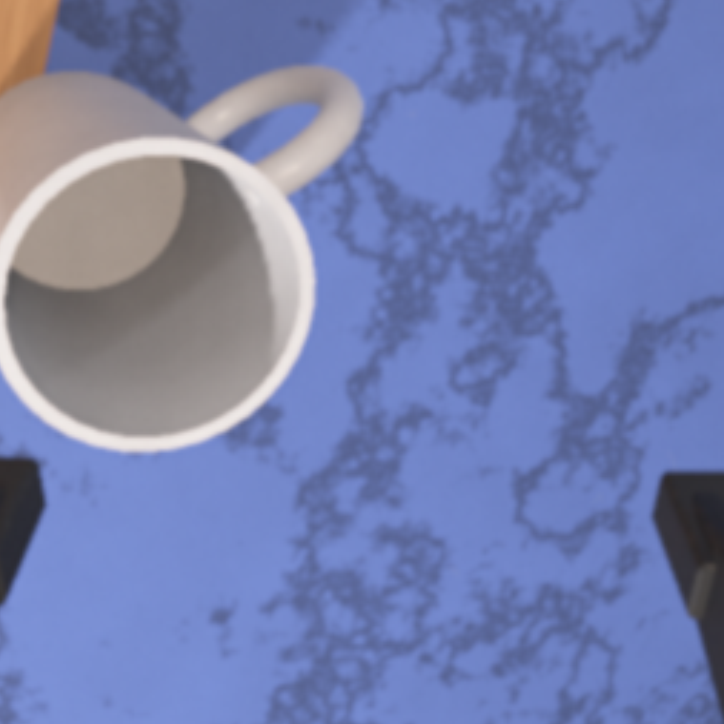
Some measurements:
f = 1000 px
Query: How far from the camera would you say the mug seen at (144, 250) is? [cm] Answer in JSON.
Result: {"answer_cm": 30.7}
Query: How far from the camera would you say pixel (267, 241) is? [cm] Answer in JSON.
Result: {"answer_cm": 23.2}
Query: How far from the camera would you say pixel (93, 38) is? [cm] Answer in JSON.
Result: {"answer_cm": 28.4}
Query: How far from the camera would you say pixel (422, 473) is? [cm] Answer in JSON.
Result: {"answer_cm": 38.8}
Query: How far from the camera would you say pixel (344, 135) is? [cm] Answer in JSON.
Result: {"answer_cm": 22.5}
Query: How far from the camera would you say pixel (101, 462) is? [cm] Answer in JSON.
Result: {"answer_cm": 33.3}
